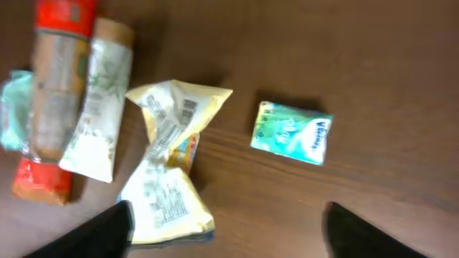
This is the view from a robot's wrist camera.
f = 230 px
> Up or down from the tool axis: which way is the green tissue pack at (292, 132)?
Down
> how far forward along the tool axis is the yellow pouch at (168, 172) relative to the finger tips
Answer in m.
0.115 metres
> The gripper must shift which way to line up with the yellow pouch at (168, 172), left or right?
Left
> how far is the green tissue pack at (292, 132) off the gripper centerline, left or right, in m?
Right 0.064 metres
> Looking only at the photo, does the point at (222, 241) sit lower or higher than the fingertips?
Lower
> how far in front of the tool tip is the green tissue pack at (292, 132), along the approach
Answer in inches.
5.5 inches
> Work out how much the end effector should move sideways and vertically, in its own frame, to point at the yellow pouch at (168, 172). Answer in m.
Left 0.057 metres, then down 0.061 metres
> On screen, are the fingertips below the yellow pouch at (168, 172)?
Yes
